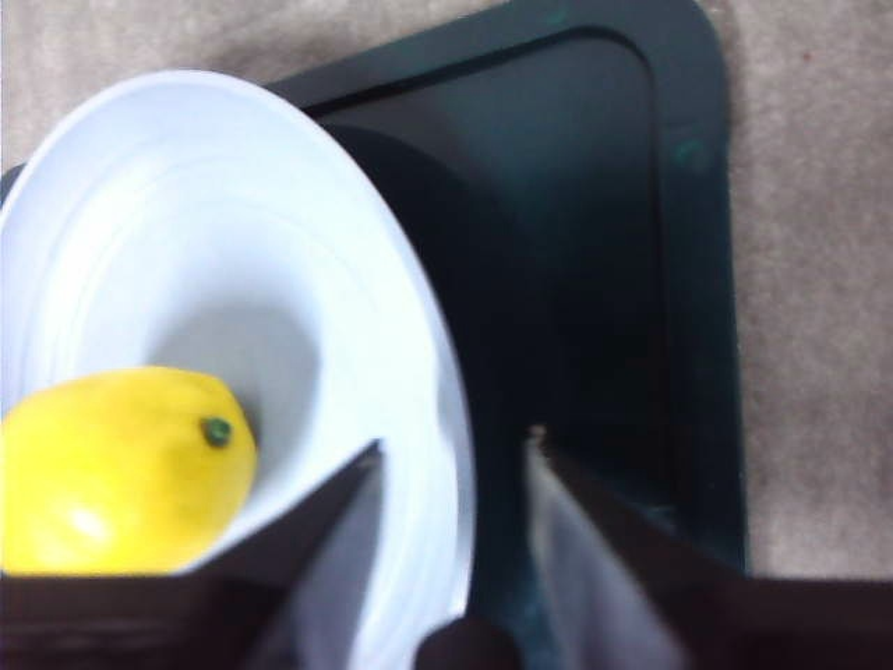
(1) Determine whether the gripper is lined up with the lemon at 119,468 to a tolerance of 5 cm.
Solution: No.
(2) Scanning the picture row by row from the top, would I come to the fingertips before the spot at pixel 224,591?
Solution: Yes.
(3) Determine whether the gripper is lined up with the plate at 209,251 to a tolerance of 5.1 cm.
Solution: No.
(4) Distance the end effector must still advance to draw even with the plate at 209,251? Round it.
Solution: 7 cm.
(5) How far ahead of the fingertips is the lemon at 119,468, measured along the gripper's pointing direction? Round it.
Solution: 1 cm.
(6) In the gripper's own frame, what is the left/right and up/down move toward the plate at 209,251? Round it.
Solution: Left: 7 cm; up: 3 cm.
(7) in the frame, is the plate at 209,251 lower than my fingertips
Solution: No.
